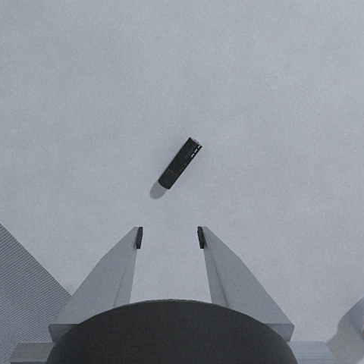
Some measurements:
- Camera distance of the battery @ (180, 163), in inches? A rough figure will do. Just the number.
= 10
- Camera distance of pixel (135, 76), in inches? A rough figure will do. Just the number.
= 9
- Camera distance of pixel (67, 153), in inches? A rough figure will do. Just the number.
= 11
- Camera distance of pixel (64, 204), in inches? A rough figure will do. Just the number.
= 12
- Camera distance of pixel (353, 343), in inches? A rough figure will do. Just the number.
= 14
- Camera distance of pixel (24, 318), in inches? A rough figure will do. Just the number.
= 63
